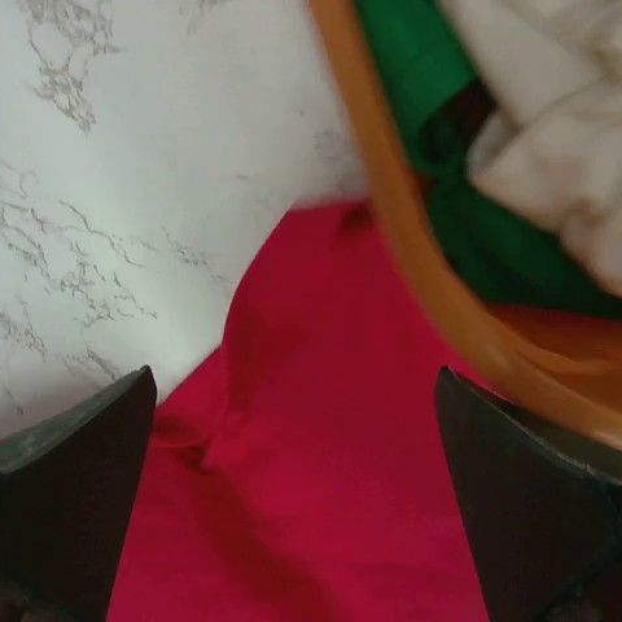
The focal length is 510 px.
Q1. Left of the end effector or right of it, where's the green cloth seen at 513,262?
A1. Right for the green cloth seen at 513,262.

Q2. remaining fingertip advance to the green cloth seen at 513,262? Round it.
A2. Looks like 0.08 meters.

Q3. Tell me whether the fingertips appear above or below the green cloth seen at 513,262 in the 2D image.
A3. The fingertips appear below the green cloth seen at 513,262 in the 2D image.

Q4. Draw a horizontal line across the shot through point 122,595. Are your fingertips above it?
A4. Yes.

